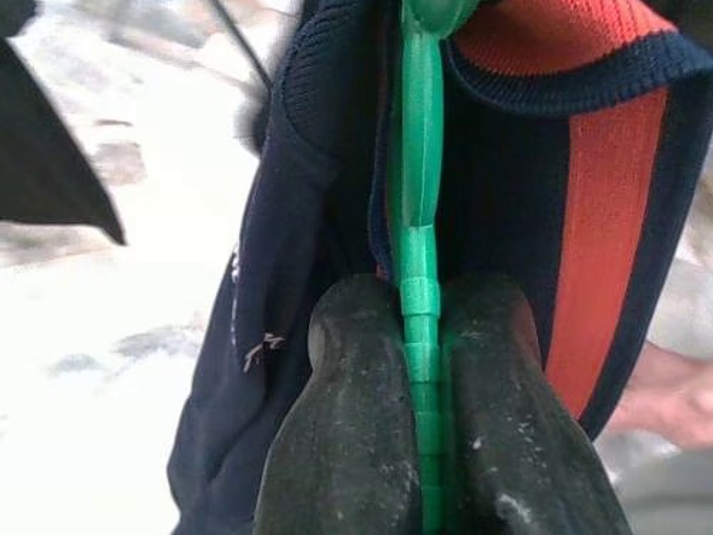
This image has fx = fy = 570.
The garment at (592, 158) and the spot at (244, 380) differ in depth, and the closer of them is the garment at (592, 158).
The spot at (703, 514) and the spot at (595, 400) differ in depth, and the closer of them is the spot at (595, 400).
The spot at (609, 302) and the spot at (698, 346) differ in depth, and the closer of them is the spot at (609, 302).
